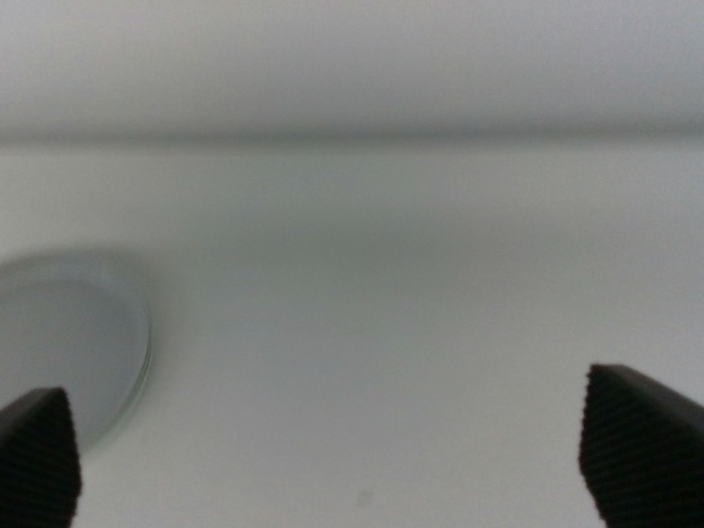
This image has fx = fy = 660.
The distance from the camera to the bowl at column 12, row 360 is 48cm.
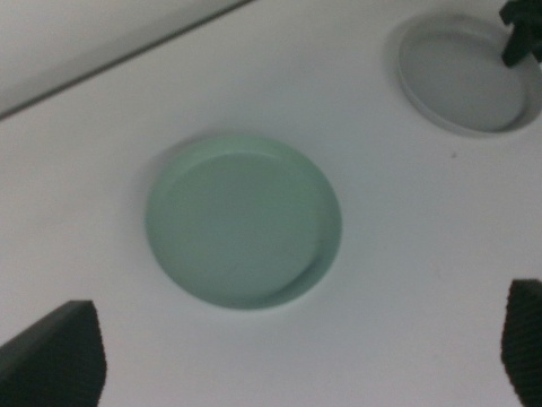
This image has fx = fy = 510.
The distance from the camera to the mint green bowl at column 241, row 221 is 50cm.
